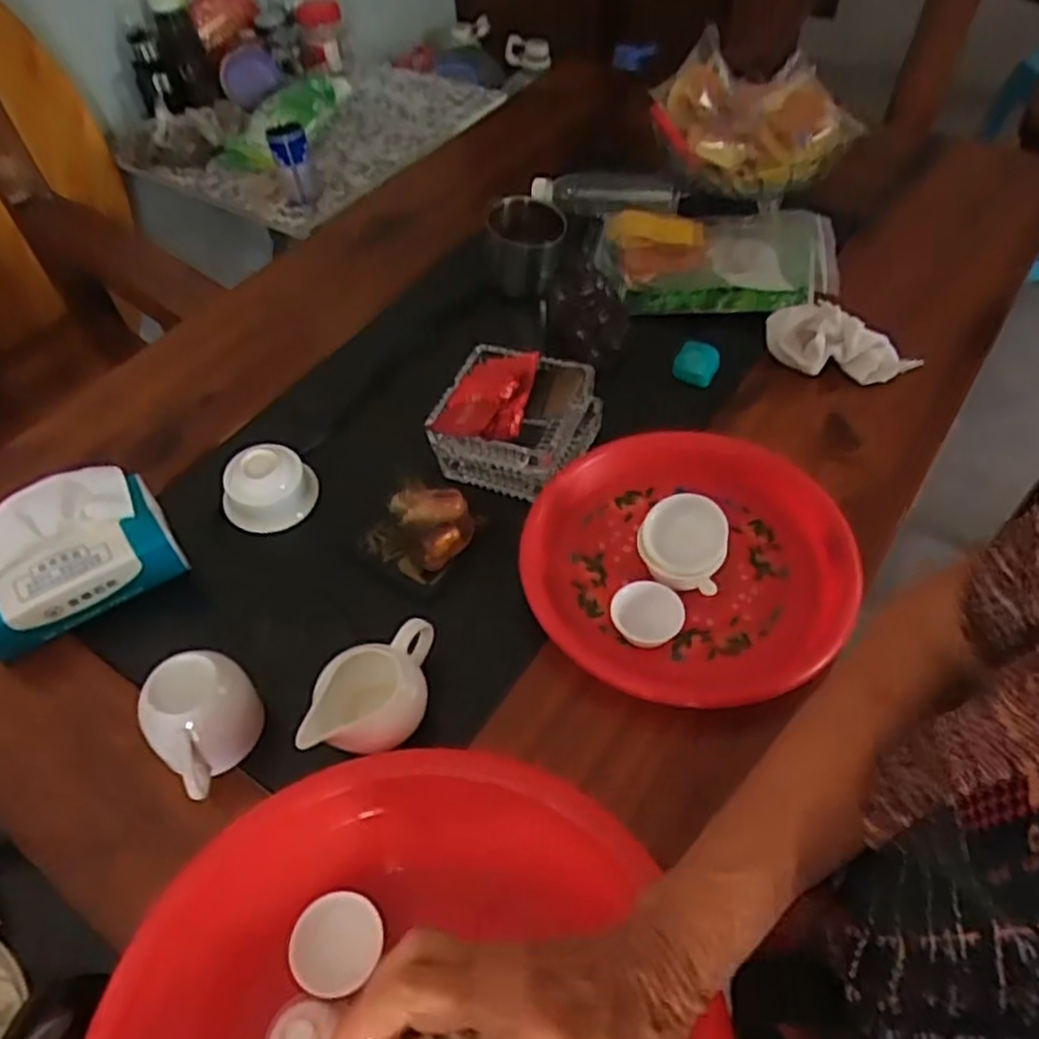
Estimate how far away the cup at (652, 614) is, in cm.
57.8
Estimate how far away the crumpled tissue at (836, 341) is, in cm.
75.9
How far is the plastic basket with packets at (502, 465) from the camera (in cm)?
70.8
